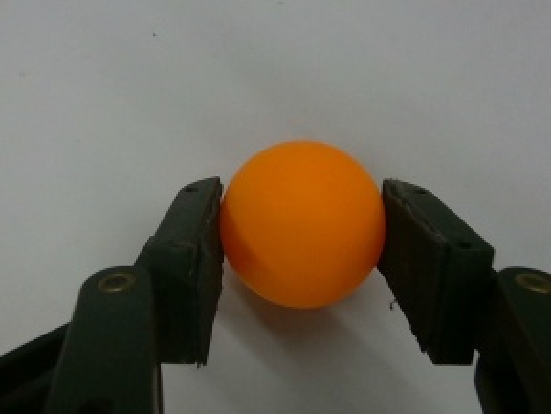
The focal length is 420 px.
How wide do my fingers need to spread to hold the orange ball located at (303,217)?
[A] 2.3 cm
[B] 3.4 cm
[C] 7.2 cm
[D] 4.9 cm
B
